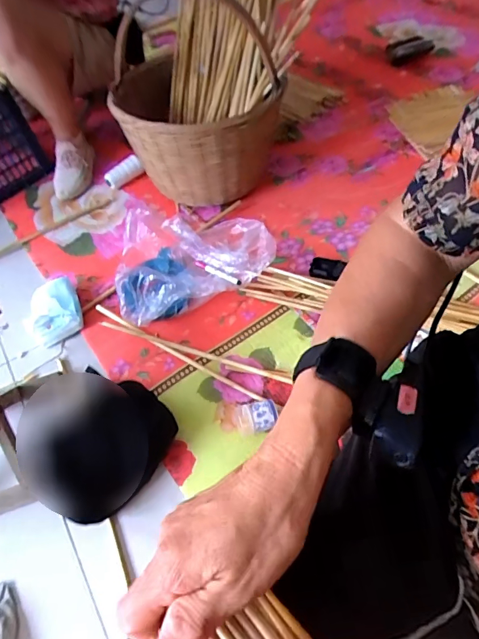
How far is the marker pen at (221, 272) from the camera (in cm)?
90.2
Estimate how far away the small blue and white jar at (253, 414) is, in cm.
74.5
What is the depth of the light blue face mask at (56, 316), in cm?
91.9
